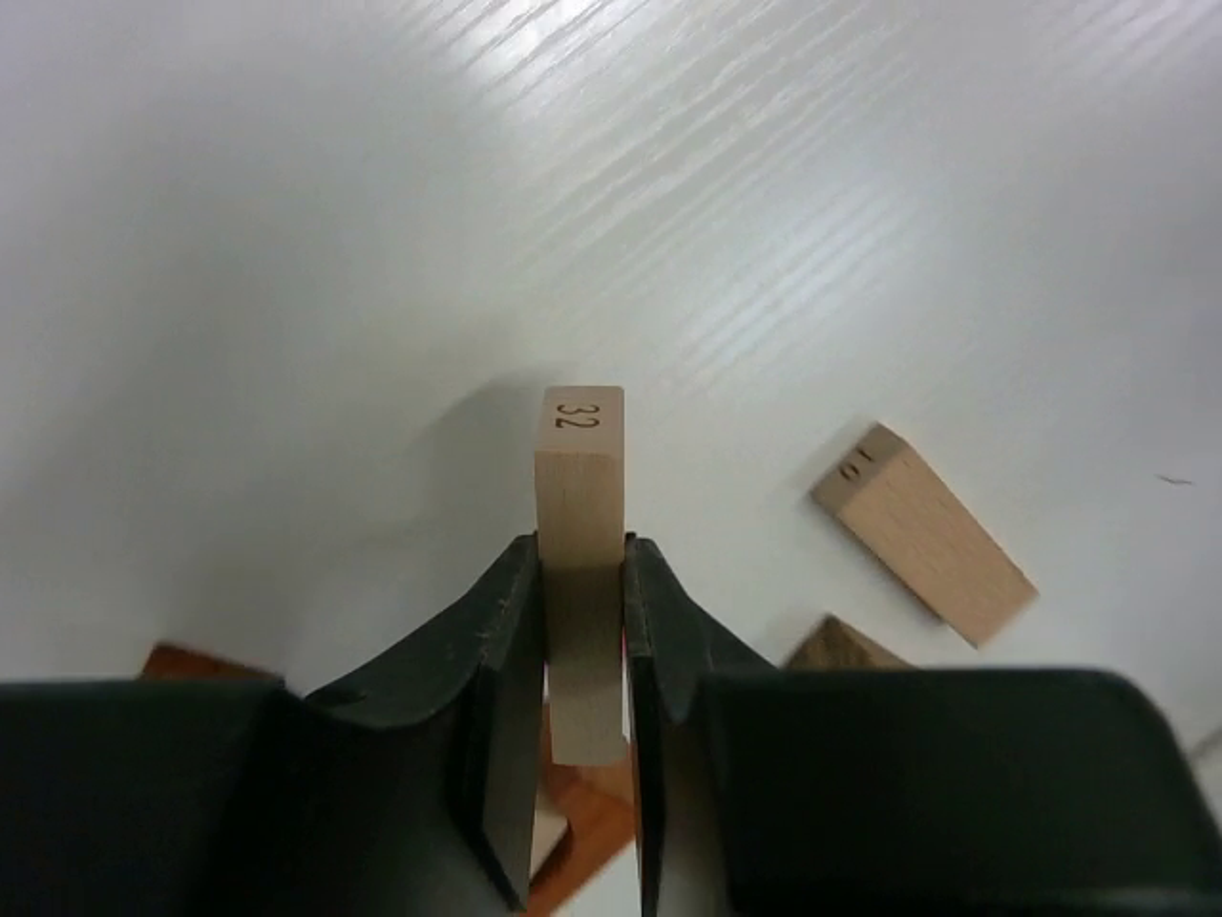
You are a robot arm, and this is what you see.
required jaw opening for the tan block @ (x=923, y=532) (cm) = 2.5
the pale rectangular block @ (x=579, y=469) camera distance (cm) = 11.9
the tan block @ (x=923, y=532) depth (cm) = 19.1
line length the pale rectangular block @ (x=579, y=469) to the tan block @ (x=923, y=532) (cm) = 11.2
